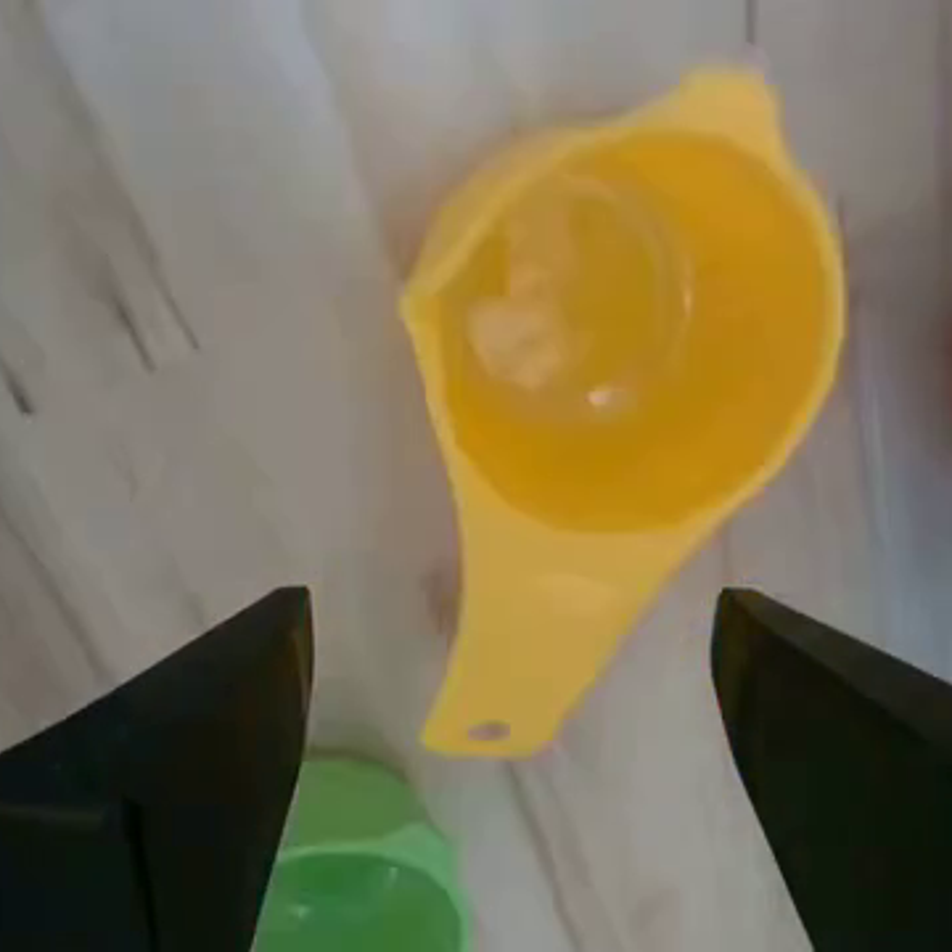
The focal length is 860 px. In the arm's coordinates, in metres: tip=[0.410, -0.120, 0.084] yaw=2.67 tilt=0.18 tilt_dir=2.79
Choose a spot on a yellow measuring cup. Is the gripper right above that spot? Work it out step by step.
Yellow measuring cup: at (609, 345)
Going straight down, the gripper lands at: (456, 511)
Gap right in the image: about 0.042 m
Gap up in the image: about 0.019 m
Image right, in the arm's axes = (cos(yaw), sin(yaw)) = (cos(2.67), sin(2.67)) = (-0.891, 0.454)
Image up, in the arm's axes = (-sin(yaw), cos(yaw)) = (-0.454, -0.891)
Move = gap right * image right + gap up * image up = 0.042 * (-0.891, 0.454) + 0.019 * (-0.454, -0.891) = (-0.046, 0.002) m
Target = tip + move = (0.410, -0.120) + (-0.046, 0.002) = (0.364, -0.118) m
Length of the move = sqrt((-0.046)^2 + 0.002^2) = 0.046 m
Lined up (within 0.02 m)? 0.046 >= 0.02, so no
